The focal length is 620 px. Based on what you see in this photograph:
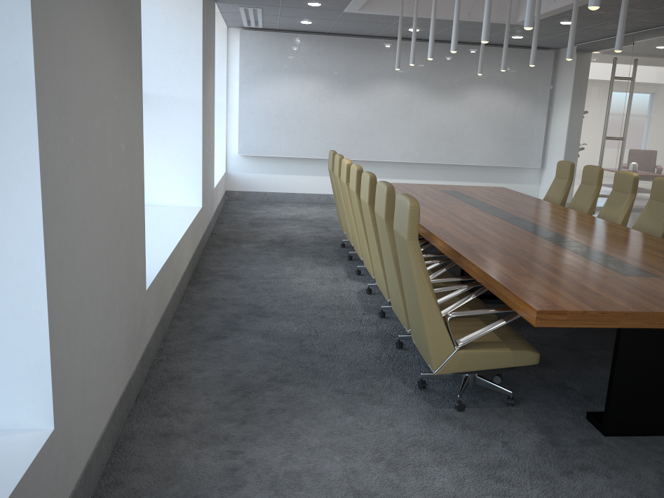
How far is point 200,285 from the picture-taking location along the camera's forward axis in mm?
6822

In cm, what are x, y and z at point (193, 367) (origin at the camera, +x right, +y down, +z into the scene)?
(-104, 89, 468)

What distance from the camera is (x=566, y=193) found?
9020 millimetres

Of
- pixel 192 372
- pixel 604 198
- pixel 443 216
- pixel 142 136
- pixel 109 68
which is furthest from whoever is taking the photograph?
pixel 604 198

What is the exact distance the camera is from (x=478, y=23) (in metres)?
10.4

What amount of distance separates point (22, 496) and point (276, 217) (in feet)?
30.8

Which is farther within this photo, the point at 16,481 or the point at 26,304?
the point at 26,304

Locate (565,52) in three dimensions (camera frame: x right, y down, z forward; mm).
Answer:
(4886, -4114, 12983)

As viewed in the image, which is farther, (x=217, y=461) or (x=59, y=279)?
(x=217, y=461)

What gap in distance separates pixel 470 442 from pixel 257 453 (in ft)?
4.22

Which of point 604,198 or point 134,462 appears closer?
point 134,462

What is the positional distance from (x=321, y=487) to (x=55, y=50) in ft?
7.88

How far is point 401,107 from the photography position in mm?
13096

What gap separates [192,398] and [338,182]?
4.25 m

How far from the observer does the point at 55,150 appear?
2478 mm

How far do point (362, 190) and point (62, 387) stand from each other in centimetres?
362

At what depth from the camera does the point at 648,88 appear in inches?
395

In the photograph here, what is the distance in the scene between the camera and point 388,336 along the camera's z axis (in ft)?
18.1

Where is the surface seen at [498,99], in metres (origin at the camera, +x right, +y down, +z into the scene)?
(3.57, -3.20, 13.27)

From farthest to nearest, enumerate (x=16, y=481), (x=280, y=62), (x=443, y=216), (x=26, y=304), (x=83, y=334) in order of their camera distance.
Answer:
(x=280, y=62) → (x=443, y=216) → (x=83, y=334) → (x=26, y=304) → (x=16, y=481)

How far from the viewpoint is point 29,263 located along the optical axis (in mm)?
2381

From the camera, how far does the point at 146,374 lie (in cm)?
449

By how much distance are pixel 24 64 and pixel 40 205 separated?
0.50 metres
